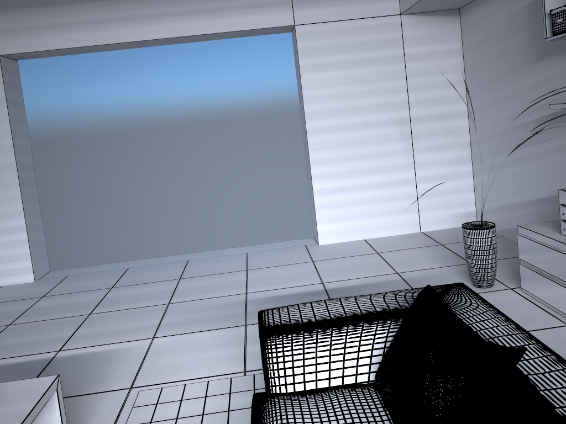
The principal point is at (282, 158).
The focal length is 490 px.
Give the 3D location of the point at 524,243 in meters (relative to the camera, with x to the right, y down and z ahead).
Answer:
(1.54, 0.54, 3.10)

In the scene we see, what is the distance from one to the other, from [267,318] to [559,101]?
9.15 feet

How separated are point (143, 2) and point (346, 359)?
3966 mm

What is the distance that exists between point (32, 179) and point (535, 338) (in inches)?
191

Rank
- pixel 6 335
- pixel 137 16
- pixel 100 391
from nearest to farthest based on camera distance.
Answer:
pixel 100 391
pixel 6 335
pixel 137 16

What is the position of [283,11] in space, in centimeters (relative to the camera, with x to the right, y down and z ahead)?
(1, -144, 478)

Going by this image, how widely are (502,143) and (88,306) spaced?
3.80 meters

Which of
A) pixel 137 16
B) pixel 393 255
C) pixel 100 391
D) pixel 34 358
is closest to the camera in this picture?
pixel 100 391

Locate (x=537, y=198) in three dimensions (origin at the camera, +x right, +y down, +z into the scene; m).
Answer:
(2.05, 0.33, 3.92)

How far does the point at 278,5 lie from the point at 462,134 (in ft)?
7.47

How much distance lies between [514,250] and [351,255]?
4.54ft

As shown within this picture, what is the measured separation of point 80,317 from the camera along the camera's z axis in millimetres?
3696

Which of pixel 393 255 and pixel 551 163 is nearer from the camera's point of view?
pixel 551 163

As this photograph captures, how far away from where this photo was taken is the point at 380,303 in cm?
192

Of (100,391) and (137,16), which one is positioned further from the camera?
(137,16)

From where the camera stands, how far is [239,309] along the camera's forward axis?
3.48 meters

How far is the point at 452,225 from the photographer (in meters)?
5.05

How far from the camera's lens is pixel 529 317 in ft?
9.38

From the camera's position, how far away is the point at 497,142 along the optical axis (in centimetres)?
445

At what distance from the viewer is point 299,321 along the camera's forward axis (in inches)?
73.1

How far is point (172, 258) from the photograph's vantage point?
16.8 ft

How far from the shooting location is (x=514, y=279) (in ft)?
11.4

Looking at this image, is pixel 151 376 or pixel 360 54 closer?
pixel 151 376
